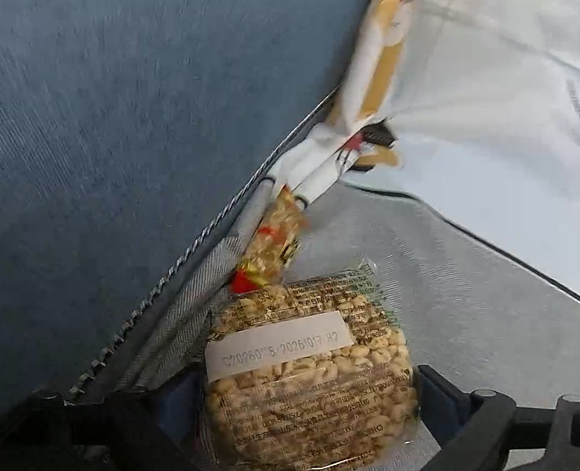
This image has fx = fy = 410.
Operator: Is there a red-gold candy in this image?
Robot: yes
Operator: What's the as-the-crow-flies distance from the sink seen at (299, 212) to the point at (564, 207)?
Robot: no sink in view
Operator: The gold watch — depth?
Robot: no gold watch visible
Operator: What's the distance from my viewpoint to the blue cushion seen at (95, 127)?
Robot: roughly 3.6 inches
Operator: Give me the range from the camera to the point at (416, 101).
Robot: roughly 12.7 inches
